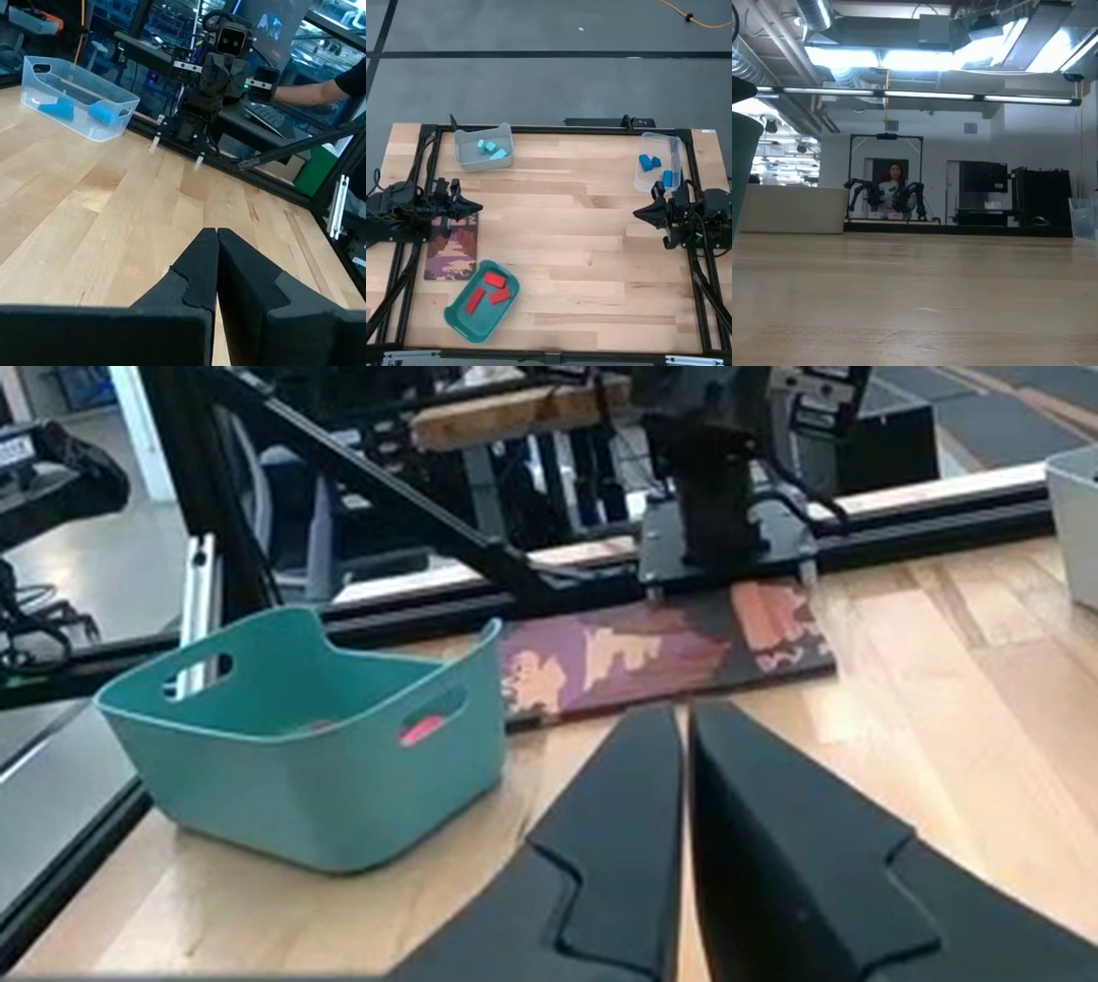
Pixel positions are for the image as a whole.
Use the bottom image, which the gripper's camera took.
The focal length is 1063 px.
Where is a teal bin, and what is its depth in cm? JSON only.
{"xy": [260, 767], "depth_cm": 47.1}
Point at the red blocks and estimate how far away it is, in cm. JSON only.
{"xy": [427, 731], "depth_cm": 49.7}
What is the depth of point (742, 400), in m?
0.575
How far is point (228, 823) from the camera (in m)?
0.522
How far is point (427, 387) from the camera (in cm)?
220.4
